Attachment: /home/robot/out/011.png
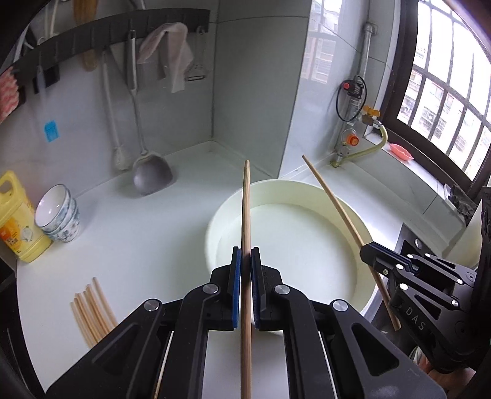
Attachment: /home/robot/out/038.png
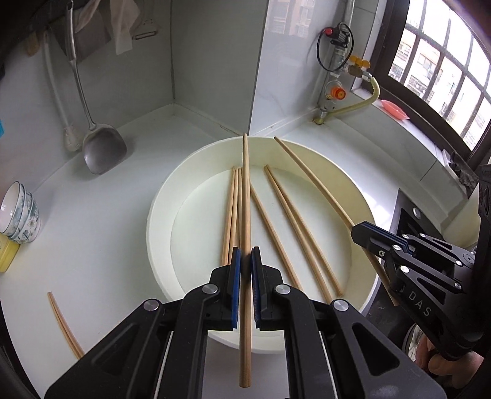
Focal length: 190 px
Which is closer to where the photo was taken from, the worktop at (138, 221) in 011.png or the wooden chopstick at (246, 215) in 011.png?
The wooden chopstick

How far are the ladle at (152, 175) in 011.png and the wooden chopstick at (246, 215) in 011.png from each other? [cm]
33.4 cm

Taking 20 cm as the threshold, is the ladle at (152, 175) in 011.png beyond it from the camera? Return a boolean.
True

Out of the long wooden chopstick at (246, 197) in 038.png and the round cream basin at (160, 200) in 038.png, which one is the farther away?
The round cream basin

